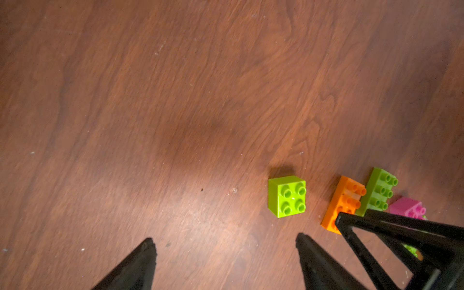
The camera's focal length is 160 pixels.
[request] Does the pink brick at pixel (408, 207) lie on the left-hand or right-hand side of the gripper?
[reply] Pretty sure it's right.
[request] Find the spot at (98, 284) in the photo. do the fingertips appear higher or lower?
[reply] The fingertips are higher in the photo.
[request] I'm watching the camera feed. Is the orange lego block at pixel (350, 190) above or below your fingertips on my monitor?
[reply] The orange lego block at pixel (350, 190) appears above the fingertips in the image.
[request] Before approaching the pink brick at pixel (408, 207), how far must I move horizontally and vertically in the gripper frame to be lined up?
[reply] Go 24.5 centimeters right and 7.7 centimeters down.
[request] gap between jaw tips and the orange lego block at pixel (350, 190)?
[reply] 17.8 centimeters away.
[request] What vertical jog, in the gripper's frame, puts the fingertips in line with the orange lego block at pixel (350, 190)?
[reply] The gripper should go 4.1 centimeters down.
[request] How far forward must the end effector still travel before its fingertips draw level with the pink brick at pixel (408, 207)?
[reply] About 10.1 centimeters, forward only.
